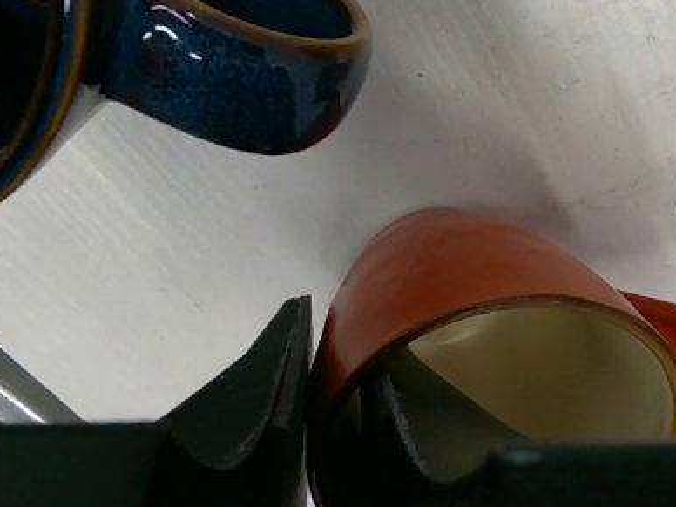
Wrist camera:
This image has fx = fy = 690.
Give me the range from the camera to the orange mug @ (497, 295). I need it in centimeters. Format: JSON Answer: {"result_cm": 10.4}
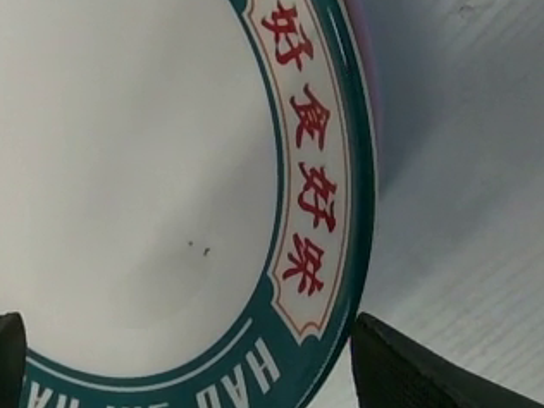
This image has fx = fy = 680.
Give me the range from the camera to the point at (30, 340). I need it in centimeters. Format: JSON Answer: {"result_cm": 22.5}
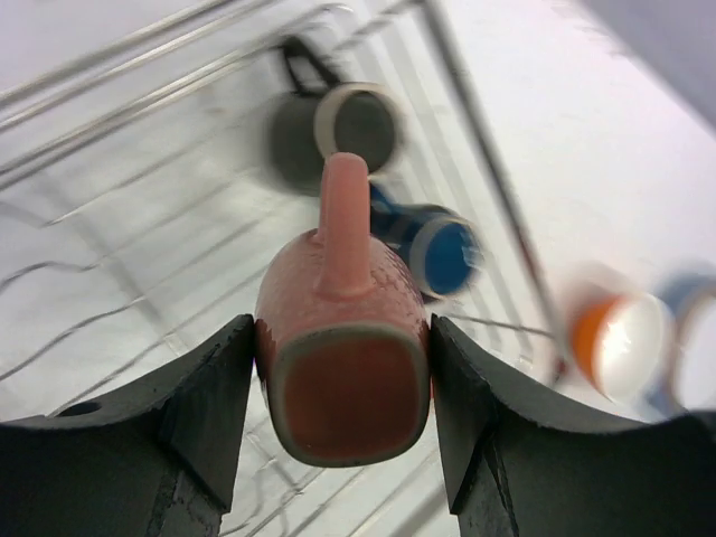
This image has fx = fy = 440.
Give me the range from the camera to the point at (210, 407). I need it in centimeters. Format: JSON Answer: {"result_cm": 9.3}
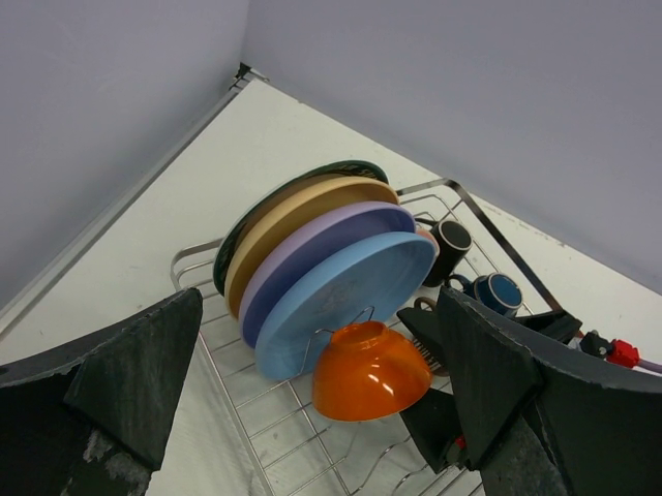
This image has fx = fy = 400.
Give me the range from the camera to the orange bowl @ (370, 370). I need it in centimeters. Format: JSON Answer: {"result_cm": 34.7}
